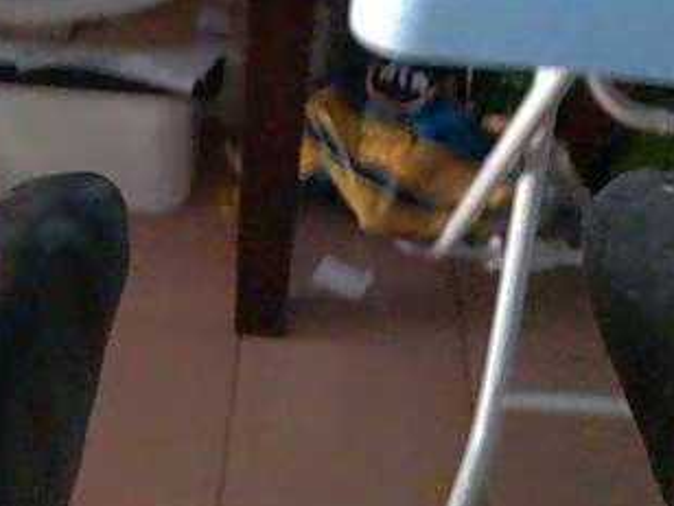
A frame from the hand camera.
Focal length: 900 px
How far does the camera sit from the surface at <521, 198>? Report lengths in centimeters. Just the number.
79
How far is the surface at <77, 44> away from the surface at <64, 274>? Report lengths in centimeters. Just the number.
97
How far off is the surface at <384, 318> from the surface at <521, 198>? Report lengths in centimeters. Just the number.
32
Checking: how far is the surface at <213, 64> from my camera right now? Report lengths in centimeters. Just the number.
101
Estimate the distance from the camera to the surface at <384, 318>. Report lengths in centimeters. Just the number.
107
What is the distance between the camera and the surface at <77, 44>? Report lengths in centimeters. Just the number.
99
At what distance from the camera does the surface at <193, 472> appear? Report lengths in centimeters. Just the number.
92
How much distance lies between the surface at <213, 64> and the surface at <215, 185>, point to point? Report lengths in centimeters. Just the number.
22
